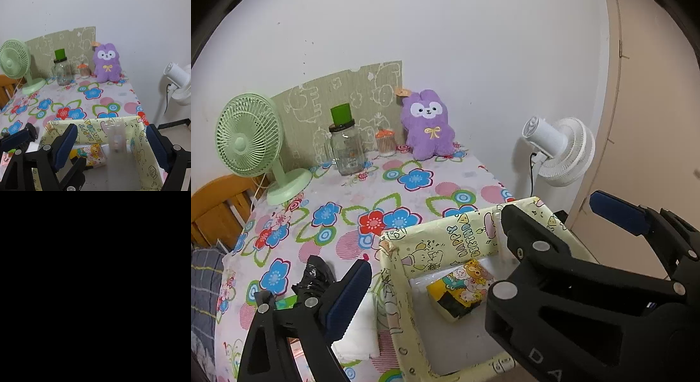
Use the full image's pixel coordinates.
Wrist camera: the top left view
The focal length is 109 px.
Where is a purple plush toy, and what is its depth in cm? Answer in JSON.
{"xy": [107, 63], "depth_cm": 51.1}
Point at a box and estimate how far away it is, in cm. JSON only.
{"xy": [149, 161], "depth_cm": 14.0}
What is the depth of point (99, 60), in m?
0.518
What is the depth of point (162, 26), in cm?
51.8
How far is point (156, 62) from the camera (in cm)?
65.7
